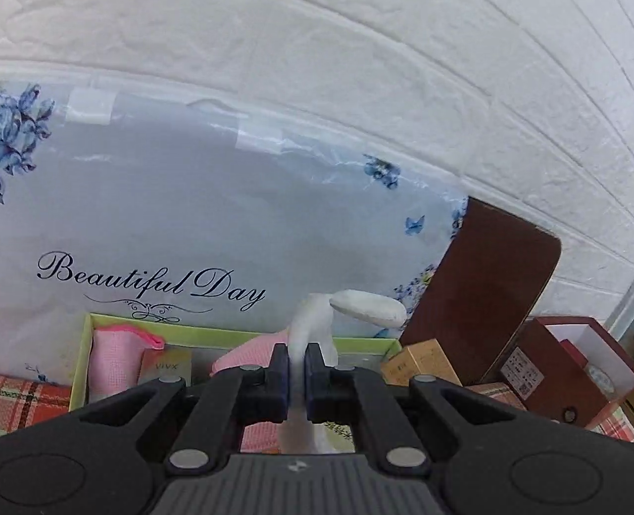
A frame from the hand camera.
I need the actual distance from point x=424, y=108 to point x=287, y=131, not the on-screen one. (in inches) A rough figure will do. about 5 in
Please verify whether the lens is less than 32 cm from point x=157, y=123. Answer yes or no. yes
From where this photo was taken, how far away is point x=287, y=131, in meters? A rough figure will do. about 0.23 m
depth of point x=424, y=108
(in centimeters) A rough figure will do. about 26 cm
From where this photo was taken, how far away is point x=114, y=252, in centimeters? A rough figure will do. about 22 cm
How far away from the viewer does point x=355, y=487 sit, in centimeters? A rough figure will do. about 5 cm
